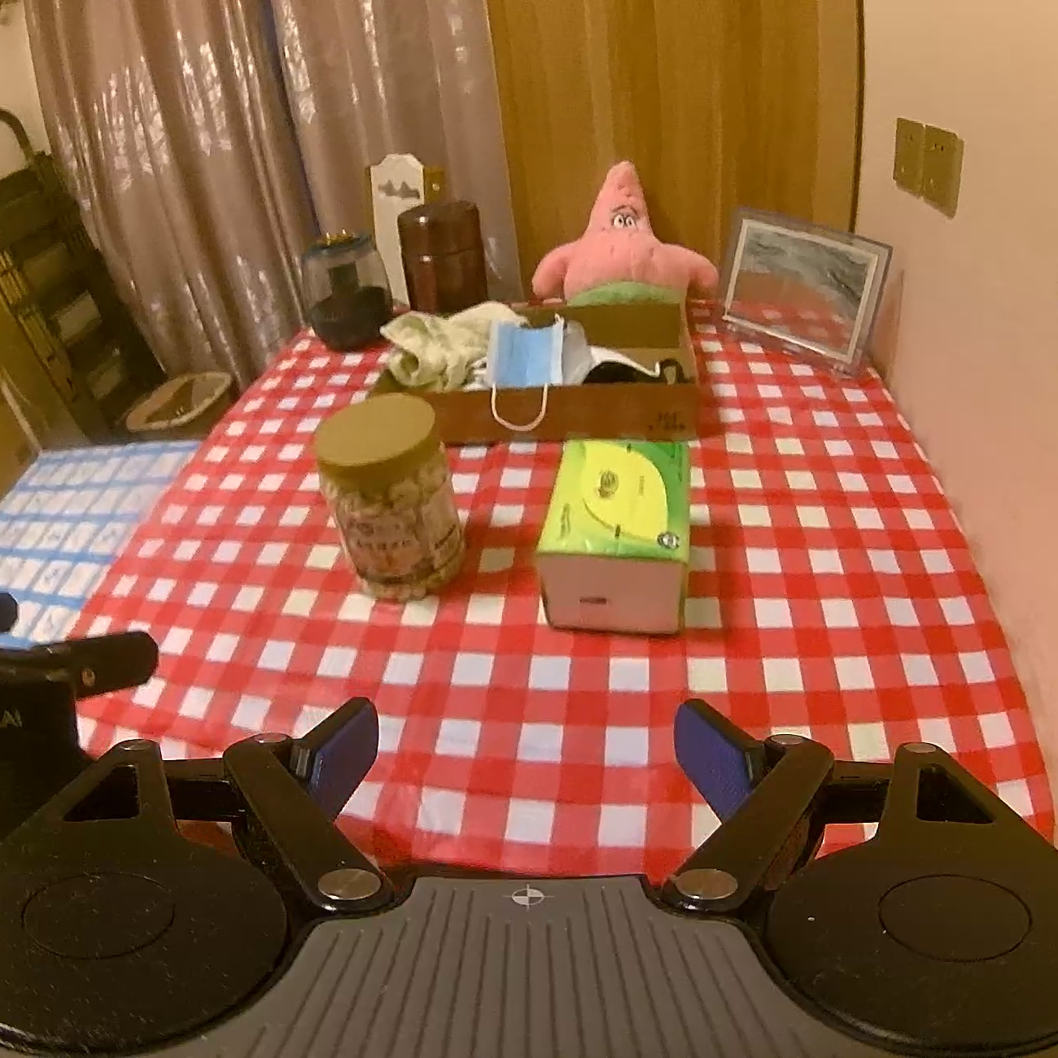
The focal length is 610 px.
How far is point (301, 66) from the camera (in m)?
1.203
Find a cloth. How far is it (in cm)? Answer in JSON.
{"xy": [842, 618], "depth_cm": 41.2}
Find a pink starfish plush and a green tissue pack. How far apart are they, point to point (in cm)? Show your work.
Pink starfish plush: pixel (616, 247), depth: about 67.3 cm
Green tissue pack: pixel (616, 534), depth: about 38.0 cm
Offset in the image plane: about 37.4 cm
Depth offset = 67.3 - 38.0 = 29.3 cm
Total distance = sqrt(offset in the image plane^2 + depth offset^2) = sqrt(37.4^2 + 29.3^2) = 47.5 cm
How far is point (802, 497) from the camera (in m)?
0.510
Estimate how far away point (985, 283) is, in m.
0.381
